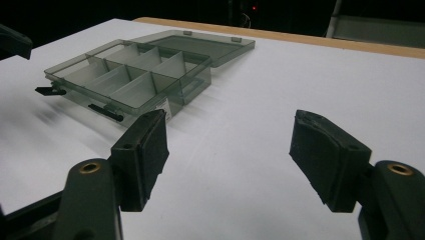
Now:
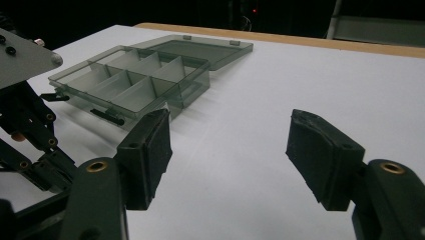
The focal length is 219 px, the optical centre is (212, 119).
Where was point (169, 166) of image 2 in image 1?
[167, 166]
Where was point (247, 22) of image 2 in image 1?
[246, 19]
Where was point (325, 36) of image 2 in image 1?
[324, 35]
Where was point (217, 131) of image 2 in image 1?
[218, 129]
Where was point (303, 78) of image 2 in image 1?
[305, 77]
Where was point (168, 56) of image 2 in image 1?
[169, 51]
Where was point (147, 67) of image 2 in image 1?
[147, 62]
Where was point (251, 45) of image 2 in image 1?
[253, 42]
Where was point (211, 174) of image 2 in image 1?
[213, 173]
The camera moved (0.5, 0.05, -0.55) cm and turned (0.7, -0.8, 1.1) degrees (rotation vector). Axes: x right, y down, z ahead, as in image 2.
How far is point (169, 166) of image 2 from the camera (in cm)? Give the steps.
In image 1: (167, 166)
Lens distortion: small
Corrected for the turn = (167, 166) rotated by (-0.7, 0.8, -1.1) degrees = (171, 170)
Parallax in y = 170 - 166 = 4 px, too small to triangulate
Estimated depth ~ 21.2 cm
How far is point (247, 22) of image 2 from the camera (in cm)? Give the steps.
In image 1: (246, 19)
Lens distortion: small
Corrected for the turn = (246, 19) rotated by (-0.7, 0.8, -1.1) degrees = (247, 21)
Parallax in y = 21 - 22 = -1 px, too small to triangulate
Estimated depth ~ 185.1 cm
